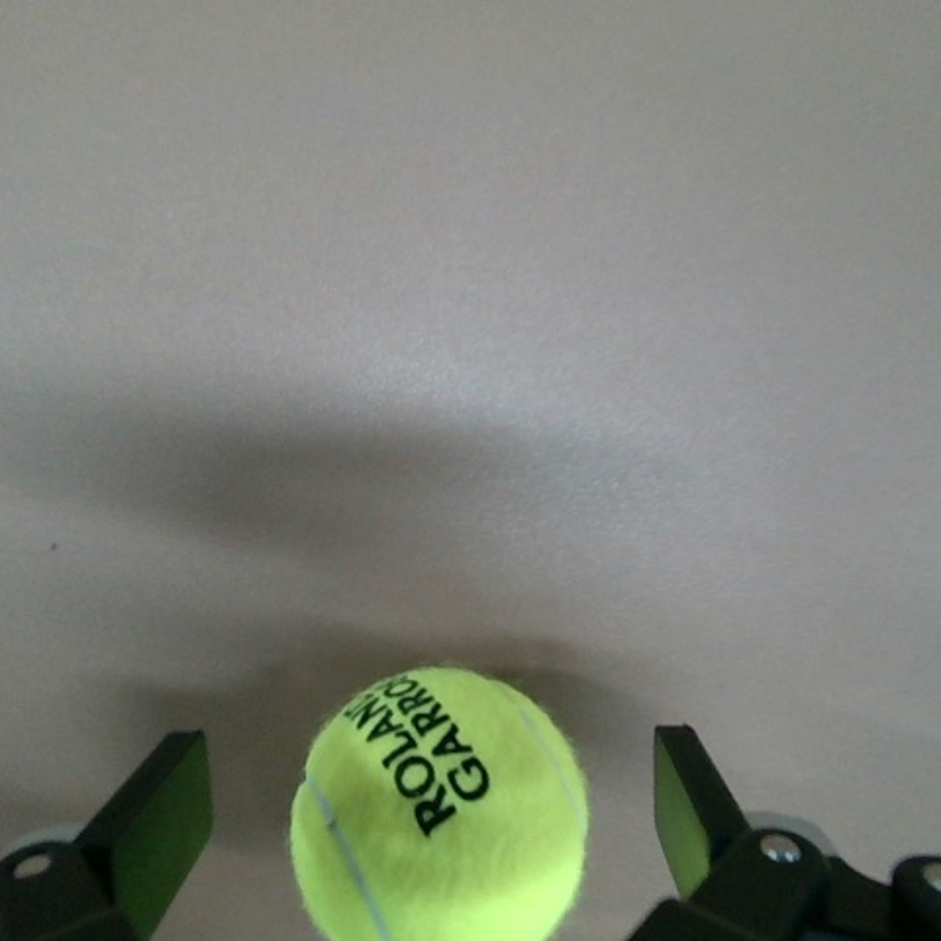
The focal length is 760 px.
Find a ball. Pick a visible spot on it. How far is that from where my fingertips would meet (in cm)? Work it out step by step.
Where the fingertips would meet: pixel (432, 749), depth ≈ 16.4 cm
Ball: pixel (442, 798), depth ≈ 14.8 cm
Ahead = object depth − fingertip depth = 14.8 − 16.4 = -1.6 cm
Right of the fingertips ≈ 0.3 cm
Down from the fingertips ≈ 0.4 cm
Distance = √(ahead² + right² + down²) = √((-1.6)² + 0.3² + 0.4²) = 1.7 cm
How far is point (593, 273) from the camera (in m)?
0.206
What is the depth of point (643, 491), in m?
0.207
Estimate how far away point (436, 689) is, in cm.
17.0
